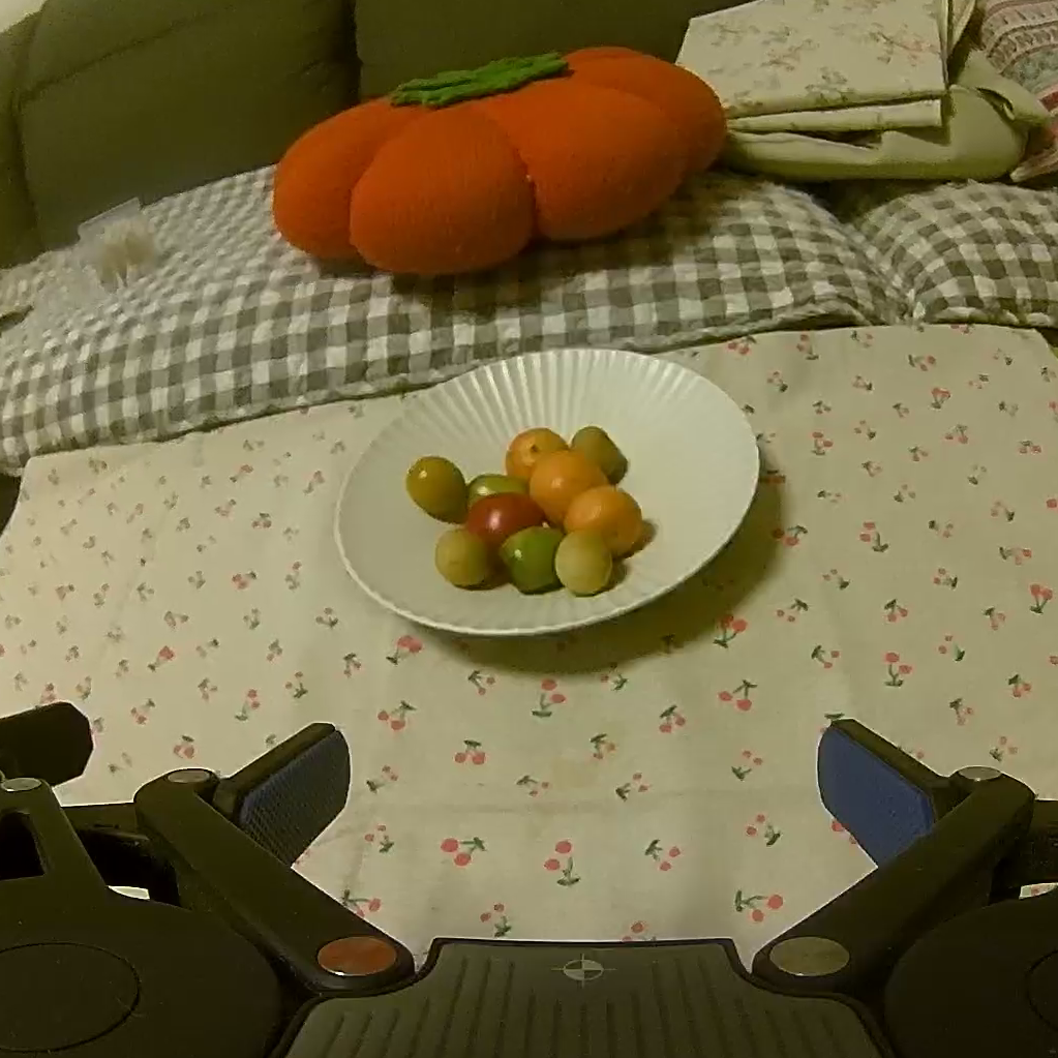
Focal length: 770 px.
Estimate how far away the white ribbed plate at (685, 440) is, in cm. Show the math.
Real span: about 21.0 cm
Opposite edges: (338, 546), (754, 438)
Span in the image = sqrt((754 - 338)^2 + (546 - 438)^2) = 430 px
Depth = focal length * real span / span in the image = 770 * 21.0 / 430 = 37.6 cm
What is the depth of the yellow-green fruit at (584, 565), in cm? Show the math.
Real span: about 2.7 cm
Opposite edges: (584, 532), (584, 595)
Span in the image = 595 - 532 = 63 px
Depth = focal length * real span / span in the image = 770 * 2.7 / 63 = 33.0 cm
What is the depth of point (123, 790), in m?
0.32
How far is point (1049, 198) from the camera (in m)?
0.52
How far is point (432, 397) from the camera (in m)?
0.44
